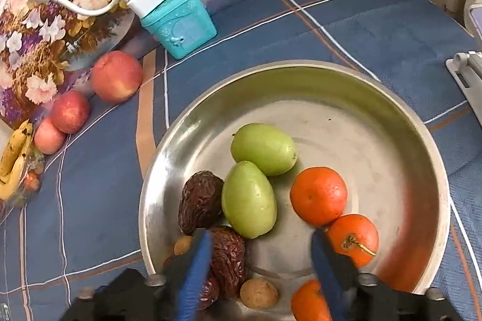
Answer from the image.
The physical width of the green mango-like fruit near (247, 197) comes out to 3.7 cm.
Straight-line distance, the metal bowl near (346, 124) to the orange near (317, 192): 7.5 cm.
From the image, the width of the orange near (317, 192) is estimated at 3.7 cm.
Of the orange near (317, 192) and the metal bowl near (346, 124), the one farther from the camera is the metal bowl.
